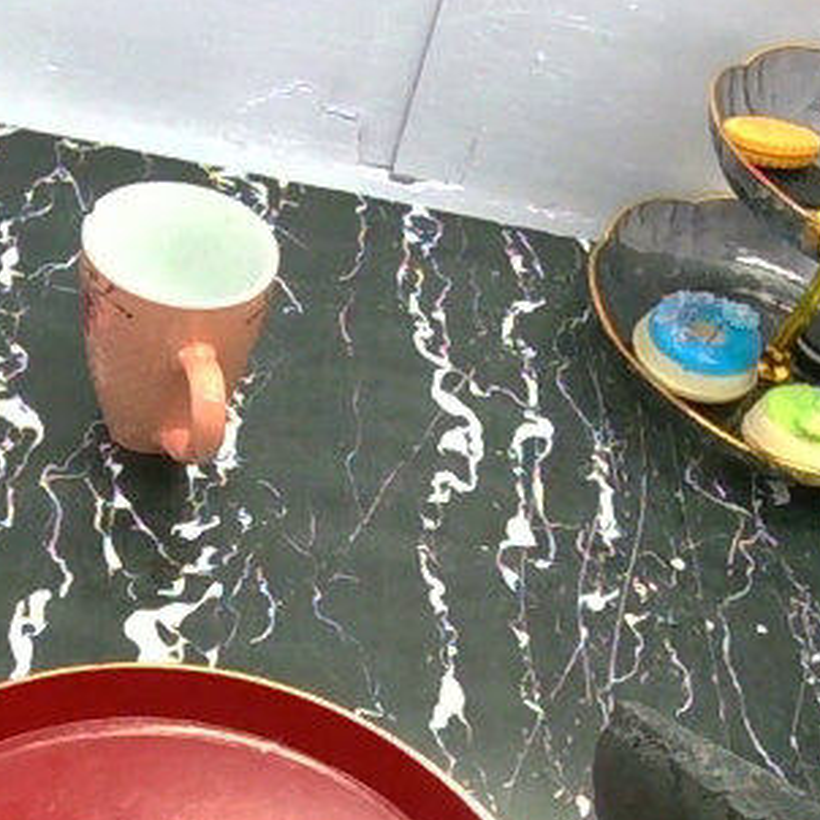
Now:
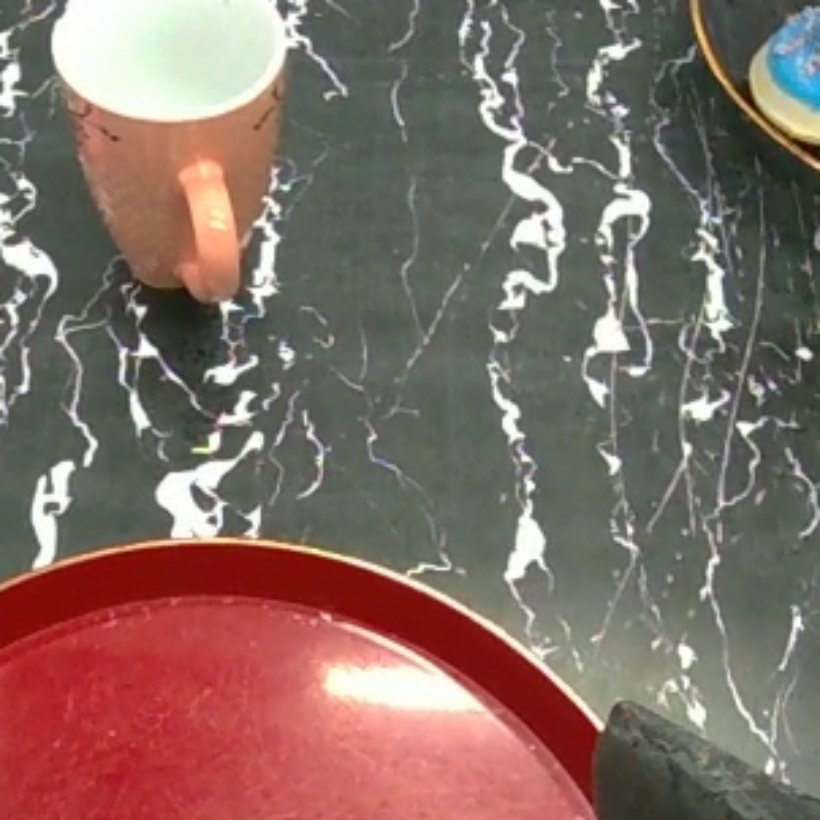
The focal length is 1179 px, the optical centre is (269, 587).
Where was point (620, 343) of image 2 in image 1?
[528, 539]
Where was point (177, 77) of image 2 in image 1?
[186, 273]
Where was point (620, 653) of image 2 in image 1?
[527, 799]
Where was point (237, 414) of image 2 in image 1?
[200, 565]
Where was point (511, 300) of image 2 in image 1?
[438, 494]
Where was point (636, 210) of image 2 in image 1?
[542, 433]
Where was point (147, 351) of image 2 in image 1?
[121, 503]
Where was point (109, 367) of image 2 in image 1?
[86, 513]
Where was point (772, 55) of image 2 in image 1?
[652, 323]
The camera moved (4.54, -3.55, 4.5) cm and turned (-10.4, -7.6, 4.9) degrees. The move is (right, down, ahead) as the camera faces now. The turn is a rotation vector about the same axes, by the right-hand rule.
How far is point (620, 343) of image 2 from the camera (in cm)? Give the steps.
In image 1: (528, 539)
Lens distortion: small
Without the rotation = (528, 539) rotated by (10.4, 7.6, -4.9) degrees = (693, 283)
Shift in x = 693 - 620 = 73 px
Pixels from centre = 693 - 269 = 424 px
Depth = (focal length * move right - pixels from centre * move ahead) / shift = (1179 * 4.54 - 424 * 4.5) / 73 = (5352.66 - 1908) / 73 = 3444.66 / 73 = 47.2 cm
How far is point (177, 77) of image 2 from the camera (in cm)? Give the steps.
In image 1: (186, 273)
Lens distortion: small
Without the rotation = (186, 273) rotated by (10.4, 7.6, -4.9) degrees = (305, 32)
Shift in x = 305 - 177 = 128 px
Pixels from centre = 305 - 269 = 36 px
Depth = (focal length * move right - pixels from centre * move ahead) / shift = (1179 * 4.54 - 36 * 4.5) / 128 = (5352.66 - 162) / 128 = 5190.66 / 128 = 40.6 cm
